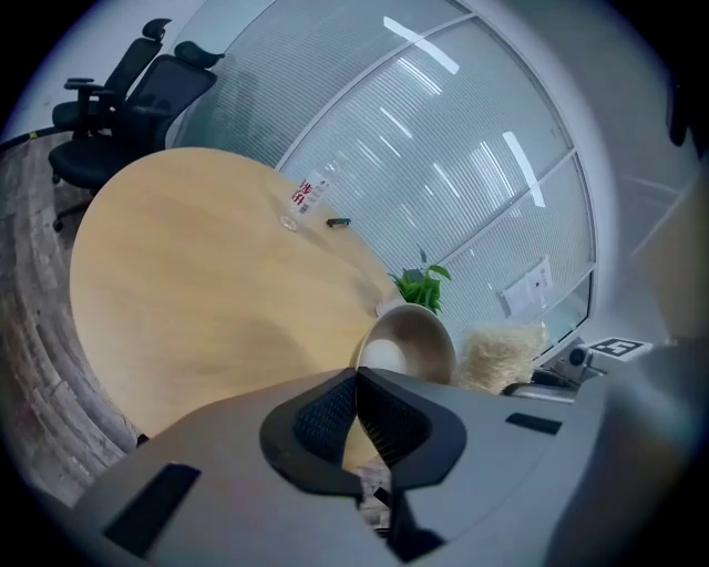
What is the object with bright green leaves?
A potted plant
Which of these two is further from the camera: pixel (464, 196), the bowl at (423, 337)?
pixel (464, 196)
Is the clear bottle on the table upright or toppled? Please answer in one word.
Upright
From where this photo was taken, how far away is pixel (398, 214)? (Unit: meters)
roughly 0.870 metres
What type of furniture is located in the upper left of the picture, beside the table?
The furniture there is a pair of black office chairs.
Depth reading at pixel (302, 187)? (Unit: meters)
roughly 0.352 metres
